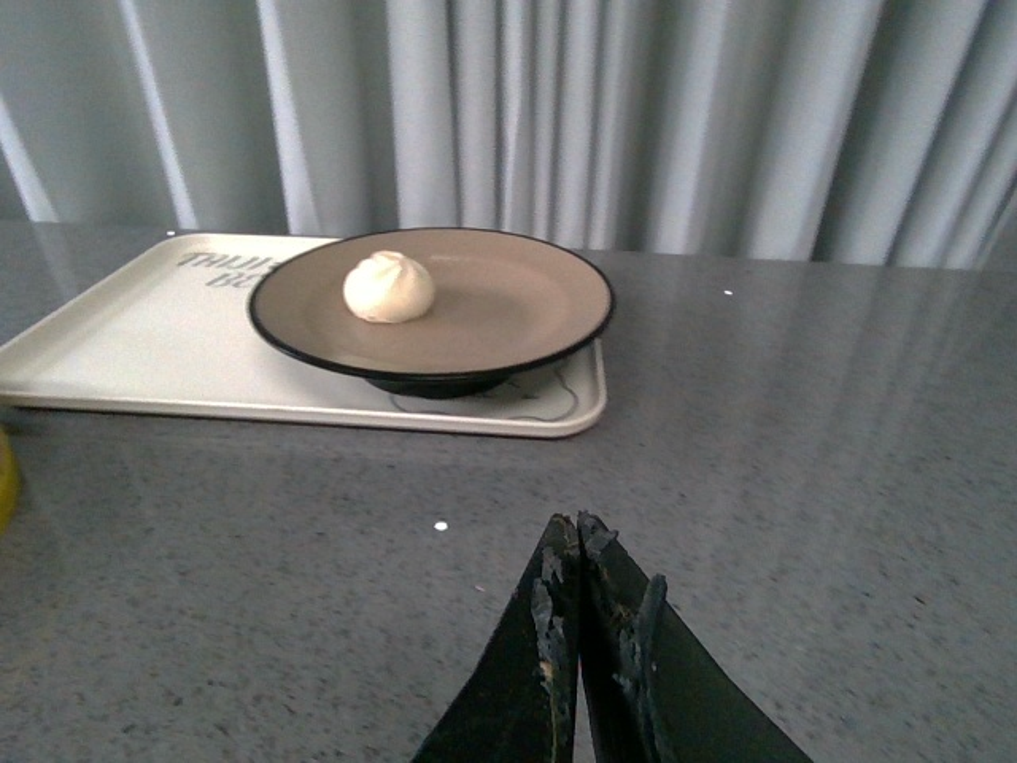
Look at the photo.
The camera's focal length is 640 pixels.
Before I do anything, I need to know how wide the cream-white bun is.
(A) 3.0 centimetres (B) 5.9 centimetres (C) 11.5 centimetres (D) 1.6 centimetres
-> B
Let me know the depth of the cream-white bun.
(A) 22.7 centimetres (B) 12.8 centimetres (C) 40.2 centimetres (D) 7.2 centimetres
-> C
What's the as-the-crow-flies distance from the cream tray seen at (127,333) to the cream-white bun seen at (391,288)?
(A) 11.5 centimetres (B) 6.3 centimetres (C) 38.1 centimetres (D) 20.9 centimetres
-> D
